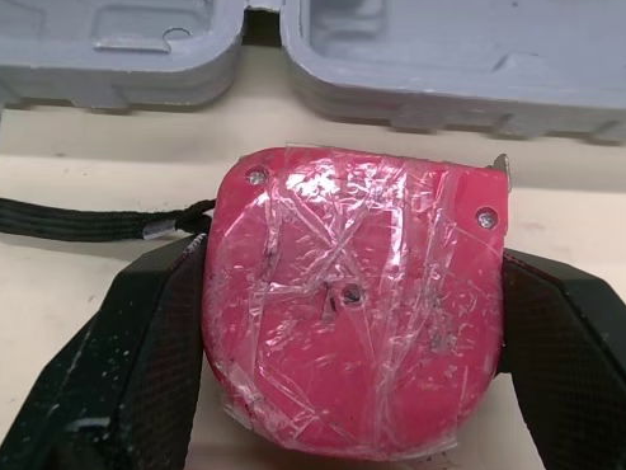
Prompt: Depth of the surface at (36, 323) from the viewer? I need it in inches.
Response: Maybe 4 inches.

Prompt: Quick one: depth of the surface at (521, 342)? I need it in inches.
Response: 3 inches from the camera.

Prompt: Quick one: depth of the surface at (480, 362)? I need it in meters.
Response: Around 0.09 meters.

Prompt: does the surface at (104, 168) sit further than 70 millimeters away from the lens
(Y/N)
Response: Y.

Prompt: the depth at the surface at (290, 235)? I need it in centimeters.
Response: Its depth is about 9 centimeters.

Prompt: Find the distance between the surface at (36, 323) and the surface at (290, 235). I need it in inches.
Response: Looks like 2 inches.

